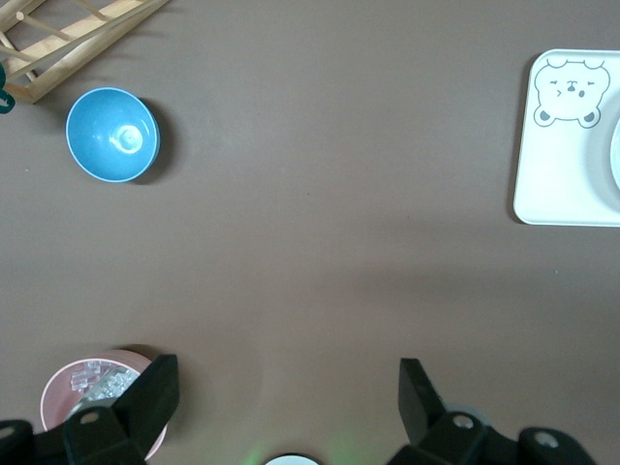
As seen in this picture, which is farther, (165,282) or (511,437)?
(511,437)

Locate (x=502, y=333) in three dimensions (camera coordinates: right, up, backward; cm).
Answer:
(32.9, -16.8, -64.8)

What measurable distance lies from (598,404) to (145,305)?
2.685ft

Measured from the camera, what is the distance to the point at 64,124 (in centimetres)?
59.3

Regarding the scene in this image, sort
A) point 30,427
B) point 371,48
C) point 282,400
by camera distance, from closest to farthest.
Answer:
point 30,427 < point 371,48 < point 282,400

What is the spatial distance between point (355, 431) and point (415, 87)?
1.978 feet

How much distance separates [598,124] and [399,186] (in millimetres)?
325

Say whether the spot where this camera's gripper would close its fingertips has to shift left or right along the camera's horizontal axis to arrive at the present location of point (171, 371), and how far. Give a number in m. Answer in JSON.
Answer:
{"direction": "left", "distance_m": 0.045}

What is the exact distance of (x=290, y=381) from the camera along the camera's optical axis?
0.668 m

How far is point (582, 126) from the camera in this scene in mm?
587

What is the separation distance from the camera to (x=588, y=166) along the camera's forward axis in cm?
59.8

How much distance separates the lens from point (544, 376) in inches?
25.96

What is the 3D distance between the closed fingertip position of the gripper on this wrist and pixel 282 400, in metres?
0.562

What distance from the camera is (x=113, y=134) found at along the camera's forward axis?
1.910 ft

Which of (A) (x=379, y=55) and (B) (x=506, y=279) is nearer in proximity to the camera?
(A) (x=379, y=55)

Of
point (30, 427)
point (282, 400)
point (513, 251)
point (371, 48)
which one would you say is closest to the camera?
point (30, 427)

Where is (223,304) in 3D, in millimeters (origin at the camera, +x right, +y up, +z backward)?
(-154, -116, -643)

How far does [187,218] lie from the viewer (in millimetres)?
617

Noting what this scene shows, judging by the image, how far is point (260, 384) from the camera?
66.9cm

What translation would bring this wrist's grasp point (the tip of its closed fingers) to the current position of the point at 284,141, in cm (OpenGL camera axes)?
(-3.5, 21.3, -43.1)

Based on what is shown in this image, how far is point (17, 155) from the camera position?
0.601 meters

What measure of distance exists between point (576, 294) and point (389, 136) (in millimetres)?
420

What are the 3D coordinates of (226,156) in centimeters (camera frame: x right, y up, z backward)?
(-13.9, 12.8, -60.0)

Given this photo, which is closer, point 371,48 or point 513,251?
point 371,48

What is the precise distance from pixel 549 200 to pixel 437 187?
0.185 m

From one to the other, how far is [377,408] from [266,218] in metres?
0.395

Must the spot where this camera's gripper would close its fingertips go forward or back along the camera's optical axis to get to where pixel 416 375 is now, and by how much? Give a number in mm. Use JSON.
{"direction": "back", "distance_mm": 31}
